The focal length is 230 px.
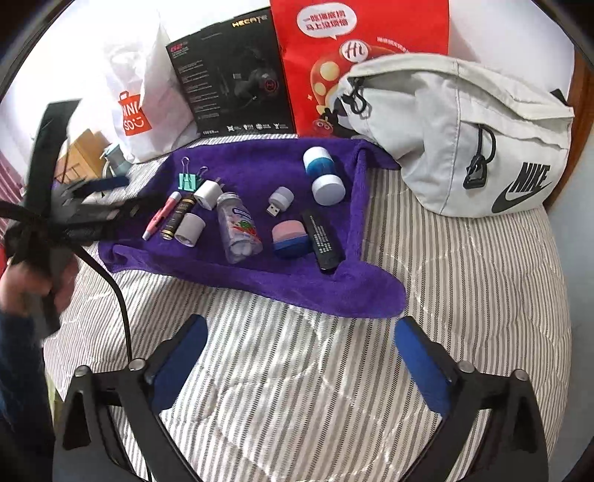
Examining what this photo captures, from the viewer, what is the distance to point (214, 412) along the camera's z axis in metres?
0.161

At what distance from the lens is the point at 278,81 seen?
0.279 meters

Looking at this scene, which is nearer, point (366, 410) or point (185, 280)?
point (366, 410)

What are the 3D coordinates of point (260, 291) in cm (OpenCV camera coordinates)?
(-3.8, 3.7, 20.8)

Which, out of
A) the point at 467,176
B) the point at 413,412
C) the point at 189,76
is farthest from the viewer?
the point at 189,76

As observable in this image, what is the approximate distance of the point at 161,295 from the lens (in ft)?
0.769

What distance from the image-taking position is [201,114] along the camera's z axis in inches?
14.04

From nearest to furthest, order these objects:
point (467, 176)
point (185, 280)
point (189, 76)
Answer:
point (467, 176), point (185, 280), point (189, 76)

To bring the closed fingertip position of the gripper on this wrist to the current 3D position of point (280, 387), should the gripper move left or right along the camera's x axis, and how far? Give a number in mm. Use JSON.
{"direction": "left", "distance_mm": 20}

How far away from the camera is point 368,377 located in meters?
0.165

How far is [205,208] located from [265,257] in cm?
12.6

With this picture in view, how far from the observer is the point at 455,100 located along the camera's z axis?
130 millimetres

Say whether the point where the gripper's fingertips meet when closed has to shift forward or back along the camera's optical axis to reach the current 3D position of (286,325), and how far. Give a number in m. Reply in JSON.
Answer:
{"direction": "forward", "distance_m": 0.071}

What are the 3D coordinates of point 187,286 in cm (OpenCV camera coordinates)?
(-13.0, 3.9, 23.6)

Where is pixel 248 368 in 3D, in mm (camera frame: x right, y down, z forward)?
(-48, 105, 183)

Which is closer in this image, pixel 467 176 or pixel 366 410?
pixel 366 410

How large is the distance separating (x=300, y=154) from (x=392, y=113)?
141 mm

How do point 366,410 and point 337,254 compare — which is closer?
point 366,410

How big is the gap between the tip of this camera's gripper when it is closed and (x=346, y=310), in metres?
0.070

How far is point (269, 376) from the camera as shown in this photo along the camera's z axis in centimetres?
17.7

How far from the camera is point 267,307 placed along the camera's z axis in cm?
21.1

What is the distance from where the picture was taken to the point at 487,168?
15.7 centimetres

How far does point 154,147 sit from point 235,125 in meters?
0.188

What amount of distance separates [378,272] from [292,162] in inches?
8.03

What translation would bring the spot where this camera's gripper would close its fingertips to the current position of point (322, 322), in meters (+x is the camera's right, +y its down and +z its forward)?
(0.017, 0.026, 0.068)

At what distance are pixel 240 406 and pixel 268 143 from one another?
322 millimetres

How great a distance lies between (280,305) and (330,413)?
0.361 ft
